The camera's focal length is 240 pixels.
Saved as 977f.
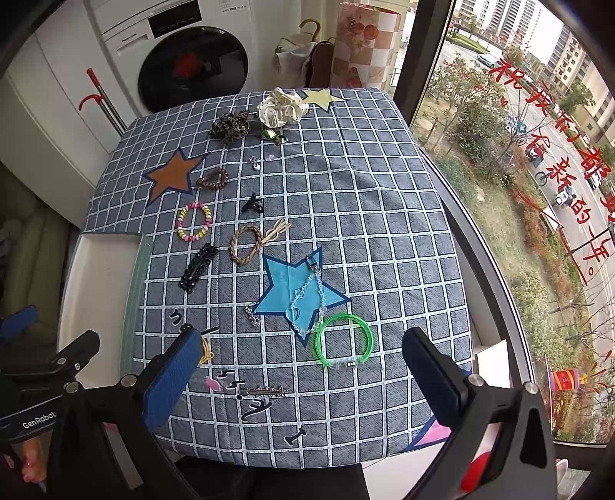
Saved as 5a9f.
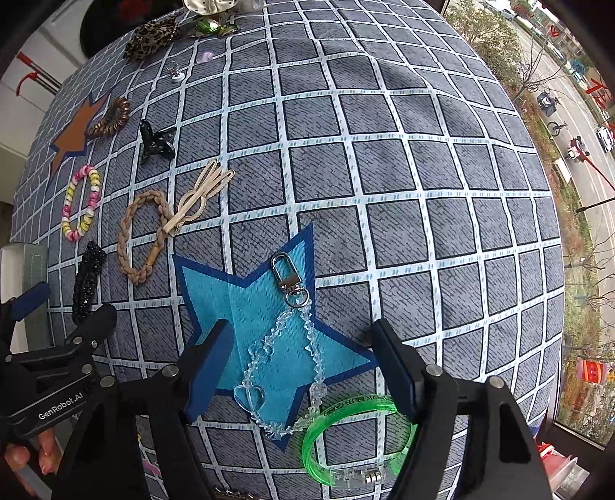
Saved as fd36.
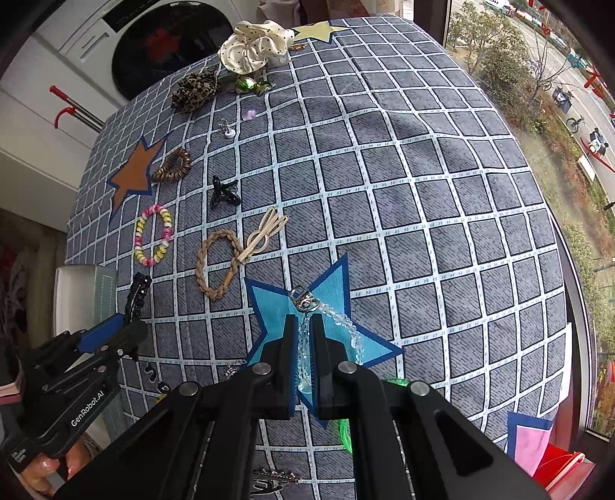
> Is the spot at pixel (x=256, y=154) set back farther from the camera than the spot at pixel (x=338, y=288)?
Yes
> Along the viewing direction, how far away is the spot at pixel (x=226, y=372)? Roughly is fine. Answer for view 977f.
28 cm
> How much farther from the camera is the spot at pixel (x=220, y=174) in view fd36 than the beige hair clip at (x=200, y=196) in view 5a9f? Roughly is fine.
9 cm
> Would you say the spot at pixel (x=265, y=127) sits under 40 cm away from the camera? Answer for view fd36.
Yes
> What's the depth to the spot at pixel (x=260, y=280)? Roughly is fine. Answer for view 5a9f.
13 cm
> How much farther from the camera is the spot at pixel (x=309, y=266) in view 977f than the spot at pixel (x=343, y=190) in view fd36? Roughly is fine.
14 cm
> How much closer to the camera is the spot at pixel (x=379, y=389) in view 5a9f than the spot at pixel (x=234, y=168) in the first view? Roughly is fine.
27 cm
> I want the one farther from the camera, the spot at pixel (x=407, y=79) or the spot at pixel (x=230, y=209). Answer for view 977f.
The spot at pixel (x=407, y=79)
